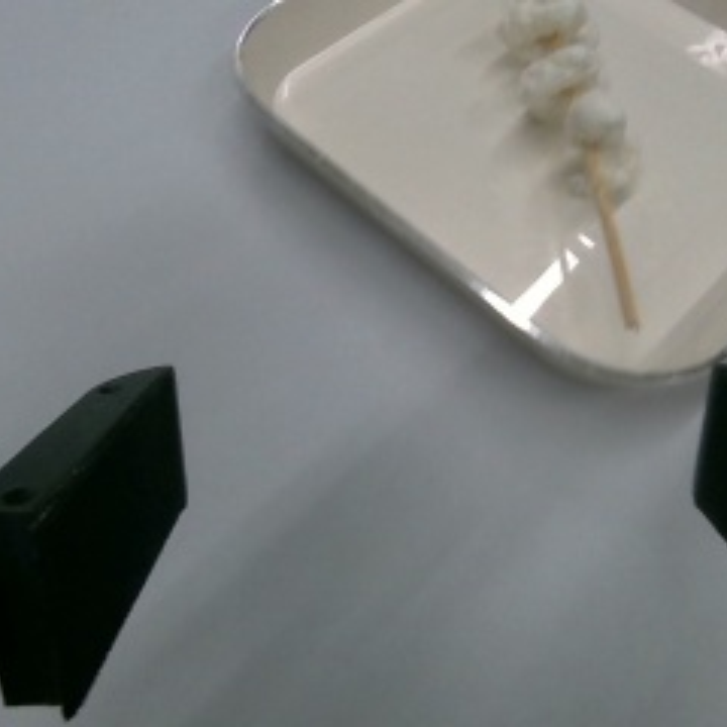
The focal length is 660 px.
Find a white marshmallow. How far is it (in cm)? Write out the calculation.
Pixel: (564, 74)
Opposite edges: (540, 60), (576, 96)
Size in pixels = sqrt((576 - 540)^2 + (96 - 60)^2) = 51 px
Real size: about 1.5 cm
Distance = focal length * real size / size in pixels = 660 * 1.5 / 51 = 19.4 cm
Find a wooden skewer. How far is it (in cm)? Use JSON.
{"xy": [598, 186], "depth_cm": 18.0}
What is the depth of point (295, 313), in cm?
16.1
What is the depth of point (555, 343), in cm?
13.9
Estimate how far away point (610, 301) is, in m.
0.164
